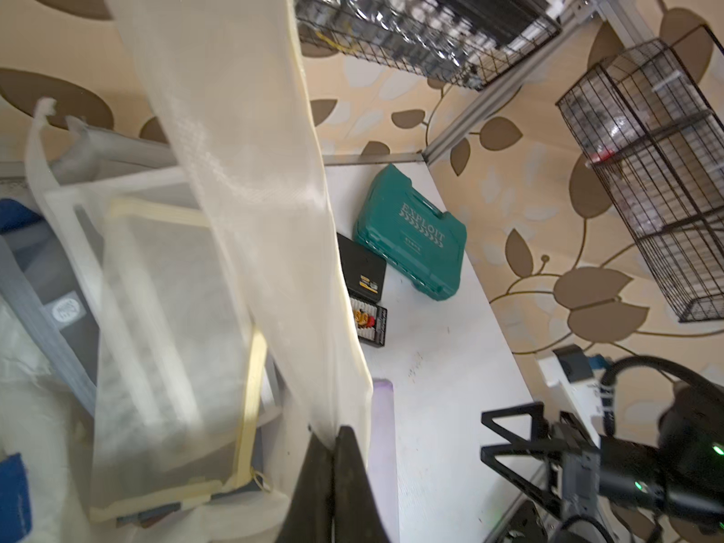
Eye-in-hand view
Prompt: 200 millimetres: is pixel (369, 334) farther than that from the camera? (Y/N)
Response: Y.

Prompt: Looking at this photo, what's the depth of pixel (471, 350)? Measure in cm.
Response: The depth is 66.5 centimetres.

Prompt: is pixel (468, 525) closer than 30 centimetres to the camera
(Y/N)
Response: N.

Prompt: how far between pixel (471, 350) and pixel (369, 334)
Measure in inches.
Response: My estimate is 10.5 inches.

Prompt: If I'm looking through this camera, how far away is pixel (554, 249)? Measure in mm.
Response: Approximately 697 millimetres.

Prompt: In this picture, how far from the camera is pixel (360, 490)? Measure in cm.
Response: I'd say 6.8 centimetres.

